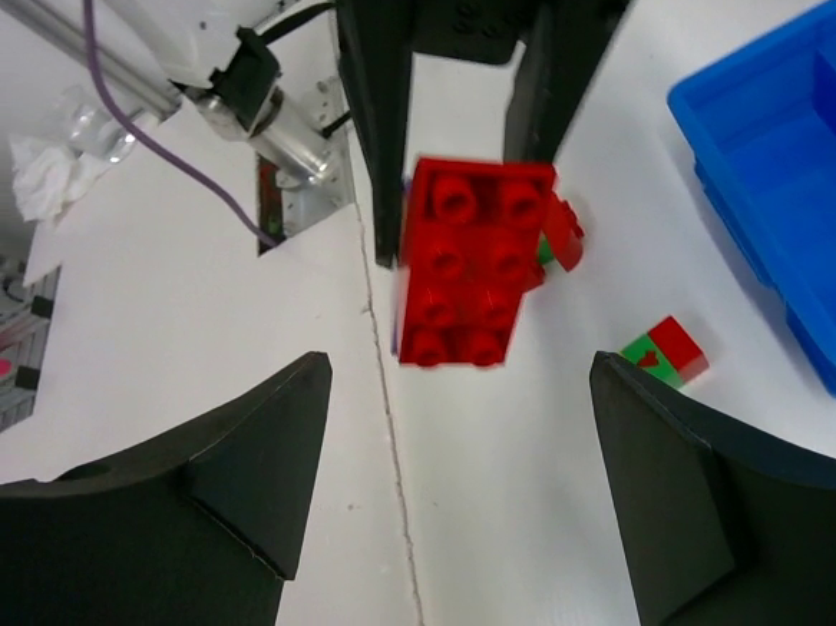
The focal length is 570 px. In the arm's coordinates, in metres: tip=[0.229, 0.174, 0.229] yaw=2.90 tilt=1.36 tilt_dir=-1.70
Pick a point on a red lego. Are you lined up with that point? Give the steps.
Red lego: at (473, 261)
Spot straight below the gripper: (469, 377)
Gap right in the image: about 0.014 m
Gap up in the image: about 0.020 m
Image right, in the arm's axes = (cos(yaw), sin(yaw)) = (cos(2.90), sin(2.90)) = (-0.971, 0.239)
Image up, in the arm's axes = (-sin(yaw), cos(yaw)) = (-0.239, -0.971)
Move = gap right * image right + gap up * image up = 0.014 * (-0.971, 0.239) + 0.020 * (-0.239, -0.971) = (-0.018, -0.016) m
Target = tip + move = (0.229, 0.174) + (-0.018, -0.016) = (0.211, 0.158) m
Length of the move = sqrt((-0.018)^2 + (-0.016)^2) = 0.024 m
Lined up (within 0.02 m)? 0.024 >= 0.02, so no
